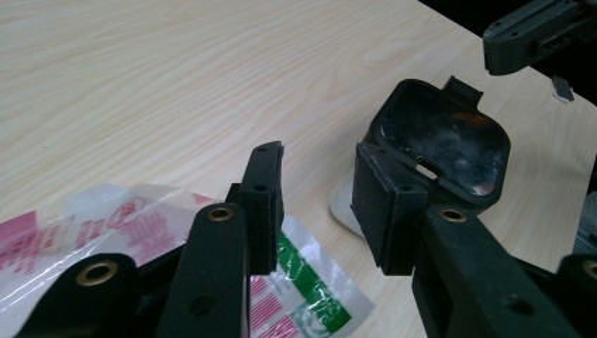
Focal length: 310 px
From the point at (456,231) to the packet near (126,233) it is 6 inches.
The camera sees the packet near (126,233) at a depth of 6 inches.
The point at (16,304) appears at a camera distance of 5 inches.
